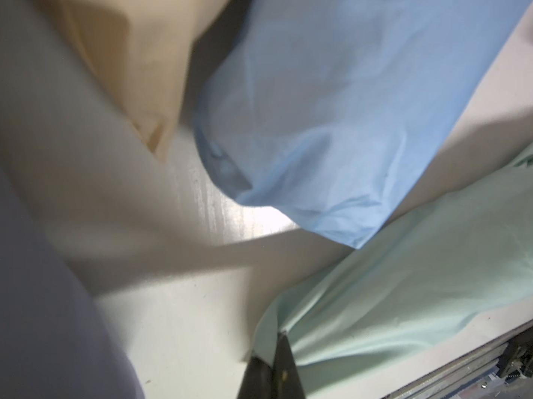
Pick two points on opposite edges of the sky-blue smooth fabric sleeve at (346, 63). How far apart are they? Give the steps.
True span: about 6.1 cm
Edge pixels: (251, 2), (451, 130)
Apparent span = sqrt((451 - 251)^2 + (130 - 2)^2) = 237 px
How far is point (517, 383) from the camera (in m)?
0.43
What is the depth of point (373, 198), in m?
0.07
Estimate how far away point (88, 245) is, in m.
0.09
